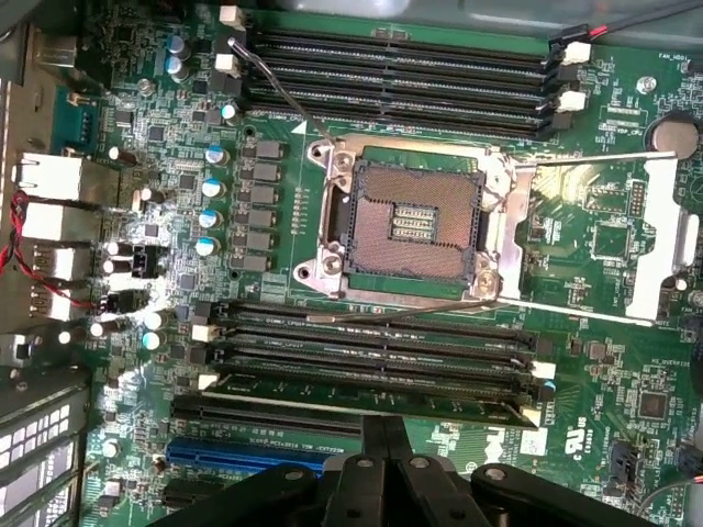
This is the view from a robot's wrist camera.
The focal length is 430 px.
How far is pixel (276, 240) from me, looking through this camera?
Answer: Roughly 200 millimetres from the viewpoint.
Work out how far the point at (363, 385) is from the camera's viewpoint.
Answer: Its depth is about 198 millimetres.
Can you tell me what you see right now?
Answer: I see a green computer motherboard in a case, with an open processor socket between two banks of dark memory slots, and a black gripper at the bottom edge.
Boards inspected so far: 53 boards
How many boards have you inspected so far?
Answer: I have inspected 53 boards so far.
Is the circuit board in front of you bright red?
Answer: No, it's green.
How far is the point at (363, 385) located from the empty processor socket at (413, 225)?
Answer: Straight line: 77 millimetres.
